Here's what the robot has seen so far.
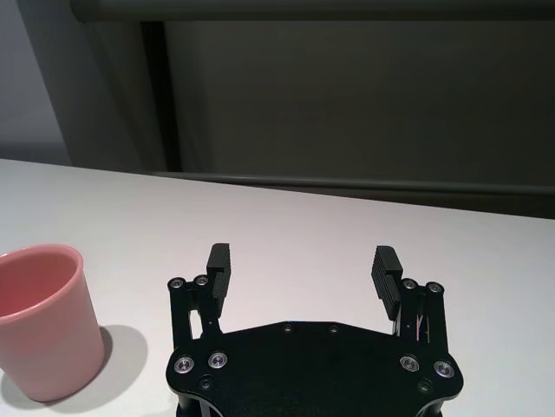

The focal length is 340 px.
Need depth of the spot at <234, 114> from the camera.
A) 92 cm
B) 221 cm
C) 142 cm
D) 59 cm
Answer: A
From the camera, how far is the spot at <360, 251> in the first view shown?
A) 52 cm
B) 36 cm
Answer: B
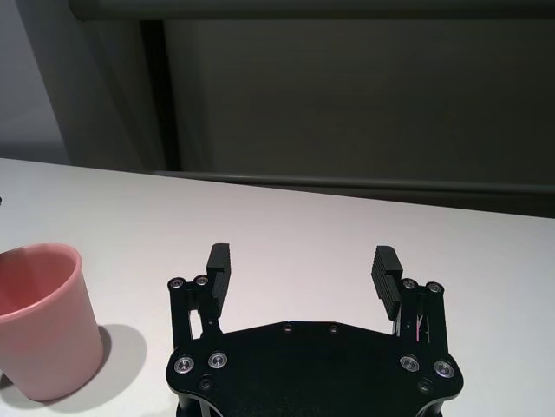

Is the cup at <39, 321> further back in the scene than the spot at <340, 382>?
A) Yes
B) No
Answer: A
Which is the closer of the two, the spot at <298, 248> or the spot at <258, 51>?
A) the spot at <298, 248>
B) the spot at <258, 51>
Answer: A
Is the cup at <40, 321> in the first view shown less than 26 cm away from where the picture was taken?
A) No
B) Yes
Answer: B
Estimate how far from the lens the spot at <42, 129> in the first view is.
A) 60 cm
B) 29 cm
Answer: A
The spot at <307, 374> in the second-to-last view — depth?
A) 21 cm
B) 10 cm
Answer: B
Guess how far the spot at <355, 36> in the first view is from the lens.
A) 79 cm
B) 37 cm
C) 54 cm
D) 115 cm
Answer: A
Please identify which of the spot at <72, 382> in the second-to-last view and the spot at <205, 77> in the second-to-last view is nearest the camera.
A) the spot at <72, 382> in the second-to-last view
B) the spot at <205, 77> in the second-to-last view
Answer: A
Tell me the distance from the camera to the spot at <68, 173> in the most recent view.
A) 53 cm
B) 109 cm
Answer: A
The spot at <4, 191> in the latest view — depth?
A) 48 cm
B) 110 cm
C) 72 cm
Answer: A
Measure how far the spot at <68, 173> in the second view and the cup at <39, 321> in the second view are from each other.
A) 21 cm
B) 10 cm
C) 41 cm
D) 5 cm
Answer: C
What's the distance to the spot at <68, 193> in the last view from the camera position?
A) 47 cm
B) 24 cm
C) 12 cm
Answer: A
